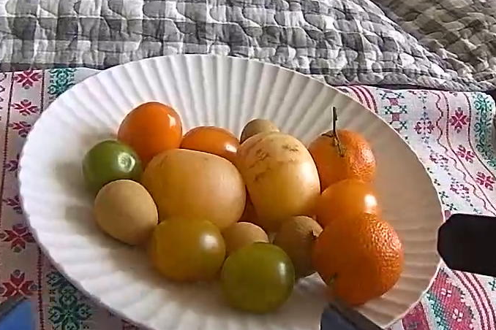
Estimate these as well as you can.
(1) quick check: the white ribbed plate at [208, 89] or the green tomato at [257, 277] closer to cam?
Solution: The green tomato
(2) What's the actual width across the green tomato at [257, 277]? No need to be exact.
Solution: 30 millimeters
(3) The green tomato at [257, 277] is how far from the white ribbed plate at [208, 89]? No need to be exact.
Solution: 152 millimeters
